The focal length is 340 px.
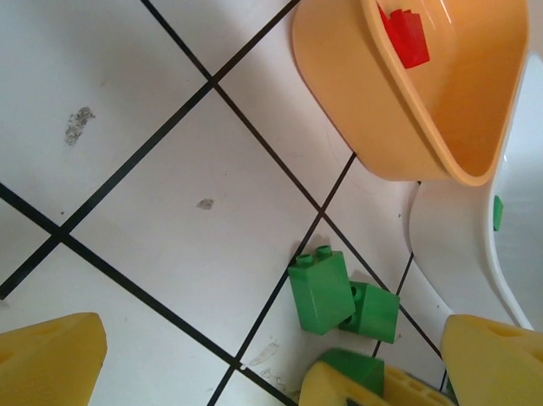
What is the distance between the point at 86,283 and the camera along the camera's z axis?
0.130 m

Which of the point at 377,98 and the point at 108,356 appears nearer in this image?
the point at 108,356

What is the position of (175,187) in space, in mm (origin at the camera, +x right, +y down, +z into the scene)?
(-44, -7, 157)

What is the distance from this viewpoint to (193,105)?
16.6 cm

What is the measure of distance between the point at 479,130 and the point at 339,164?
113 mm

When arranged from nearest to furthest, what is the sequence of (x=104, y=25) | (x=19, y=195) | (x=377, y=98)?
(x=19, y=195) → (x=104, y=25) → (x=377, y=98)

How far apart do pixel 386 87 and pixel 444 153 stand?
4.8cm

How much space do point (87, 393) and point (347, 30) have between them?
0.580 ft

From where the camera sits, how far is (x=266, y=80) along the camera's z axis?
196 millimetres

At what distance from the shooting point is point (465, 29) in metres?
0.331

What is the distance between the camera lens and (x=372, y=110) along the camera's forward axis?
0.630ft

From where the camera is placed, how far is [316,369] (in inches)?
6.93

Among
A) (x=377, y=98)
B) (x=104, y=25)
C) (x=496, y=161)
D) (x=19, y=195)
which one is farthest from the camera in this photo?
(x=496, y=161)

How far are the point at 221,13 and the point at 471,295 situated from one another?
0.837ft

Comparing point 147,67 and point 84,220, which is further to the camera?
point 147,67

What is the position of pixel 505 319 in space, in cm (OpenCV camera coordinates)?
(17.2, 8.6, 25.1)

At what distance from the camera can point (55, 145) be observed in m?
0.128

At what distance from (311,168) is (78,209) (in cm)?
13.1

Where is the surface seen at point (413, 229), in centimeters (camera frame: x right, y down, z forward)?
(10.9, 2.1, 26.4)

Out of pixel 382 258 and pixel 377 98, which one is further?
pixel 382 258

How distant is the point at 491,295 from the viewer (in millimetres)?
237

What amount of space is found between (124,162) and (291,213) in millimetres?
95

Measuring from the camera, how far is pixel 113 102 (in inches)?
5.60
